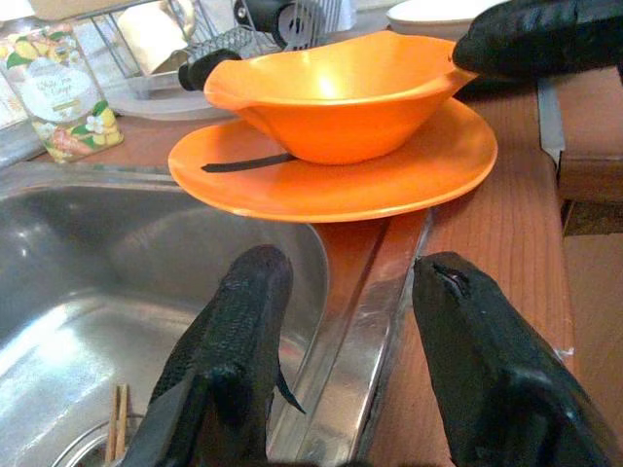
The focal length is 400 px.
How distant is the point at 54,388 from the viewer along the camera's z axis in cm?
36.5

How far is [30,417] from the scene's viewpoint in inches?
13.59

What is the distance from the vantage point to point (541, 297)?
163mm

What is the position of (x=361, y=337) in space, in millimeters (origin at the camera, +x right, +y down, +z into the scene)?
(19, 41, 161)

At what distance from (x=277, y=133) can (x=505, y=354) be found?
19.2 cm

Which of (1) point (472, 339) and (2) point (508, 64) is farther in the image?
(2) point (508, 64)

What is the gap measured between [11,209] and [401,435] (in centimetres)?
39.3

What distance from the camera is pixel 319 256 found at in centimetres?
21.9

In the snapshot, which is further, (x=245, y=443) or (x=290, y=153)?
(x=290, y=153)

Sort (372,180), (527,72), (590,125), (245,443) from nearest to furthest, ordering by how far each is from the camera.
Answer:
(245,443)
(527,72)
(372,180)
(590,125)

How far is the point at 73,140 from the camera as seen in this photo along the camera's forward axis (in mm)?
400

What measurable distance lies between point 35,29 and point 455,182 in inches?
15.51

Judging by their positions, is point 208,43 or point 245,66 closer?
point 245,66

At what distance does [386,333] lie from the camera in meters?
0.159

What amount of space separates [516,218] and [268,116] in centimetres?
14.2

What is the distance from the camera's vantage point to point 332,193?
0.235 m

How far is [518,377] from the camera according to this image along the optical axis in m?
0.059

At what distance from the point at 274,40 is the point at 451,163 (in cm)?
39.7

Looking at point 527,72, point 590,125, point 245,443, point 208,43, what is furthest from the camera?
point 208,43

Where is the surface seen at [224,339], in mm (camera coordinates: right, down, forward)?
(-15, 17, 66)

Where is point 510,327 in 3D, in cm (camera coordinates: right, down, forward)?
(3.4, 1.6, 6.8)

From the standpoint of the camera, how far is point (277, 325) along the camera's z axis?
0.275ft

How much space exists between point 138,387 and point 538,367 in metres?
0.373
